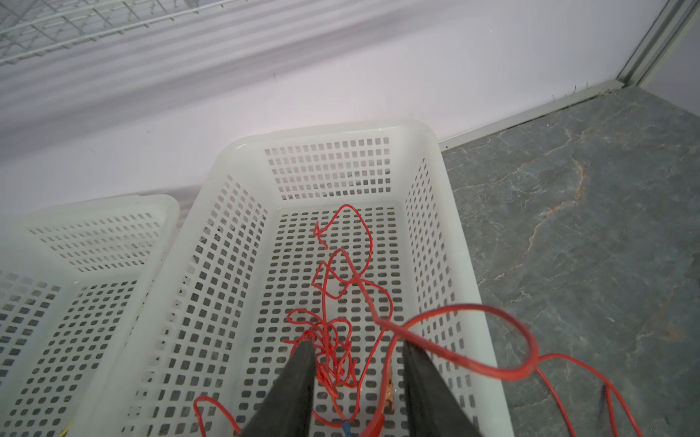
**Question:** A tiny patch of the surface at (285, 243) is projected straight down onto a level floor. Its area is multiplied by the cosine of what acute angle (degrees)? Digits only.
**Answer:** 4

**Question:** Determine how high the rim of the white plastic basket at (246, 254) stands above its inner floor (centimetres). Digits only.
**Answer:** 9.9

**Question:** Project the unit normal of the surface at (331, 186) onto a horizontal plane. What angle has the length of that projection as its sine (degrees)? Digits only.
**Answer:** 77

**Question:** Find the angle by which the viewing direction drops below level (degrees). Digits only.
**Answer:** 54

